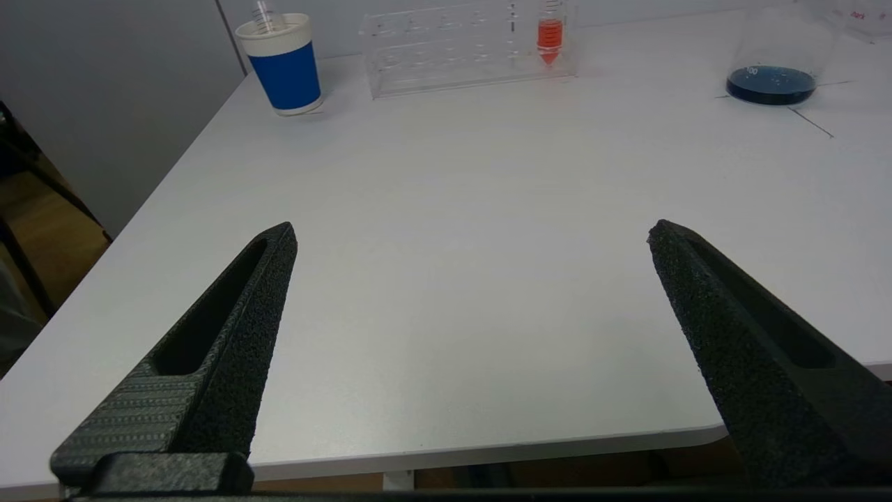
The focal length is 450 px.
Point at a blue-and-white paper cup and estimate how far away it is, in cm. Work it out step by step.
Pixel: (280, 49)
Edges: (273, 31), (293, 114)
Size in pixels = √((293 − 273)² + (114 − 31)²) = 85 px
True size ≈ 9.0 cm
Depth = focal length × true size ÷ size in pixels = 450 × 9.0 ÷ 85 = 47.6 cm
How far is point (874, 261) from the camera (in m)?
0.265
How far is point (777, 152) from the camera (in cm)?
35.9
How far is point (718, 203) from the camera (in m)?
0.320
